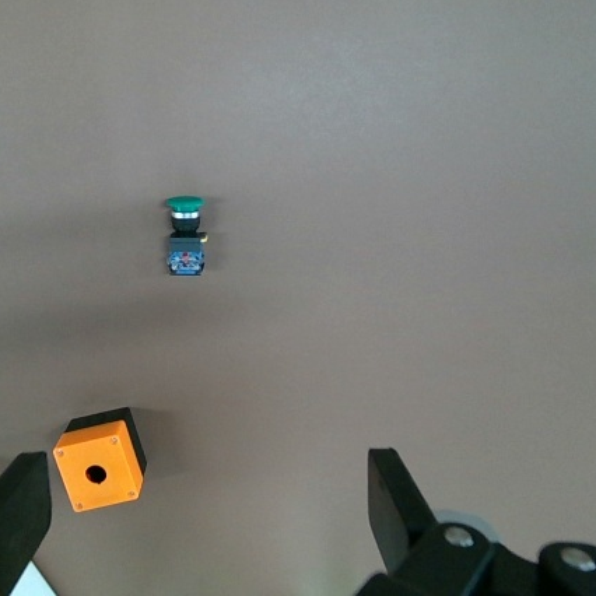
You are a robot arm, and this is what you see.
Width across the orange box at (x=100, y=459), please. Tell me briefly.
Roughly 8.7 cm.
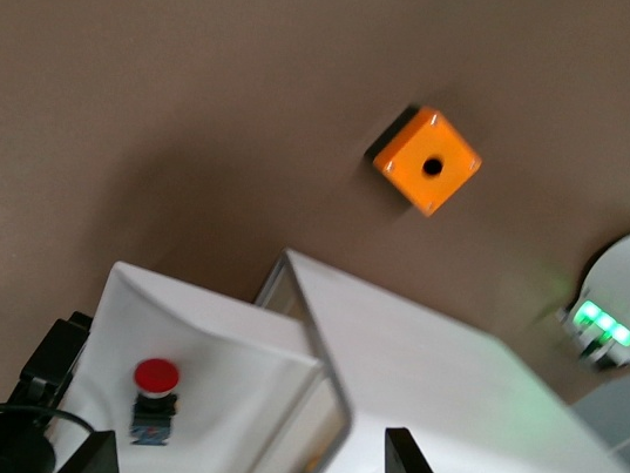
Width across the red cap at (x=157, y=376), please. Tell me briefly.
Roughly 3.8 cm.
